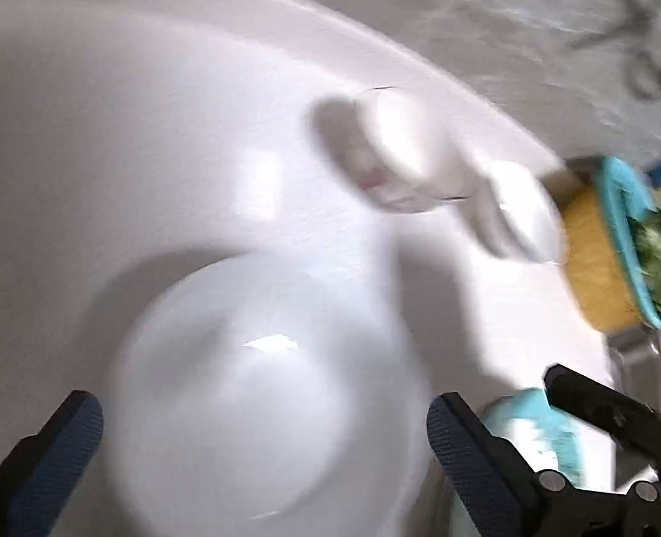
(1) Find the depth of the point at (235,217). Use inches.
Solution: Roughly 9.8 inches from the viewpoint.
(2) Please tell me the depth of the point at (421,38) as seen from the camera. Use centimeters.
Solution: It's about 36.2 centimeters away.
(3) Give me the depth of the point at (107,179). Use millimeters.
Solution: It's roughly 209 millimeters from the lens.
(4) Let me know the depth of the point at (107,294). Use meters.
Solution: It's 0.184 meters away.
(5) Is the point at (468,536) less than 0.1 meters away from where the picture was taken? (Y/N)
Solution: N
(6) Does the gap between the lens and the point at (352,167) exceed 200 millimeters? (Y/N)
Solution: Y
